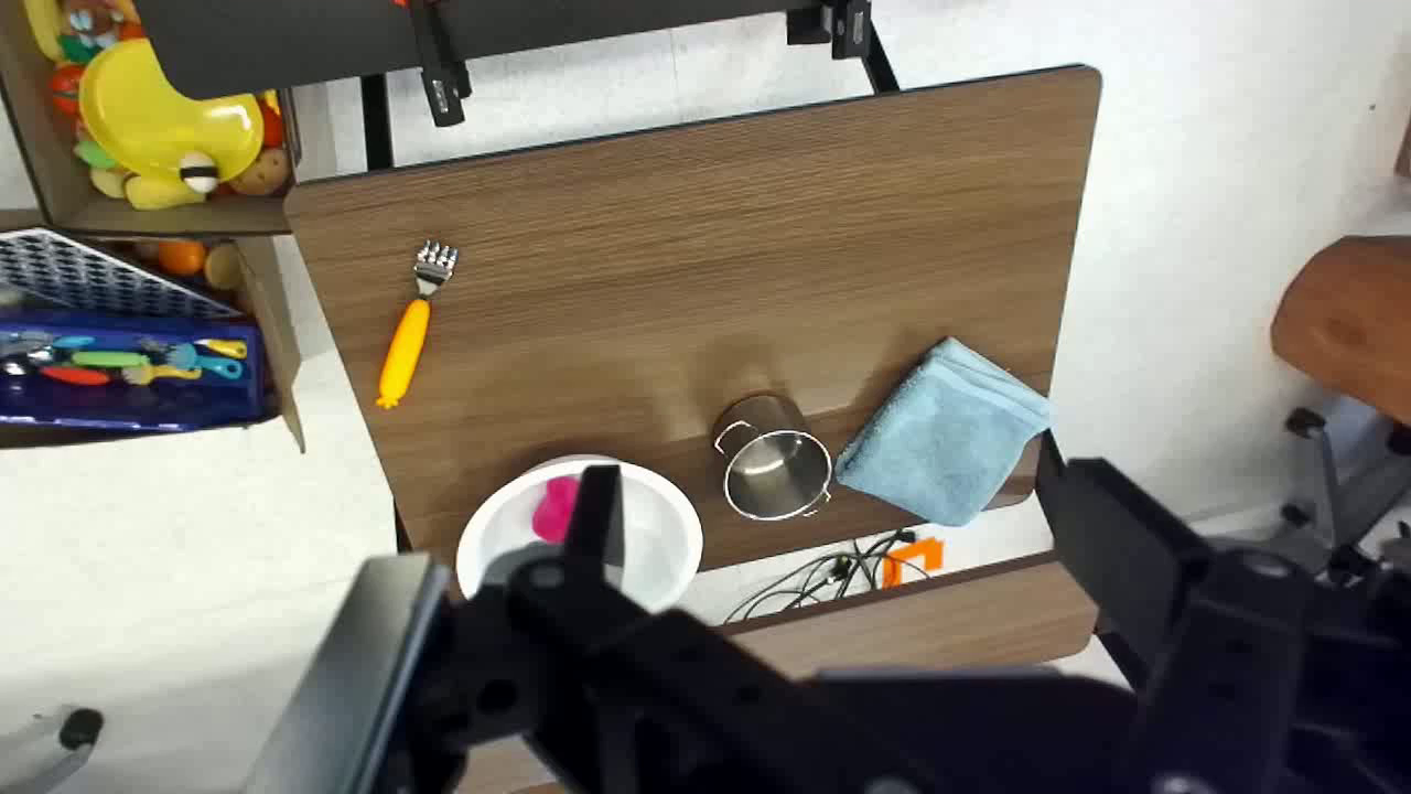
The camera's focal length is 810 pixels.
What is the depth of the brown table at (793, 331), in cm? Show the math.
Real size ≈ 64.1 cm
Opposite edges: (358, 398), (1065, 290)
Size in the image = √((1065 − 358)² + (398 − 290)²) = 715 px
Distance = focal length × real size ÷ size in the image = 810 × 64.1 ÷ 715 = 72.6 cm
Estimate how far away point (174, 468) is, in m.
1.423
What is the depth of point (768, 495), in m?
0.765
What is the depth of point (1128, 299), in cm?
171.4
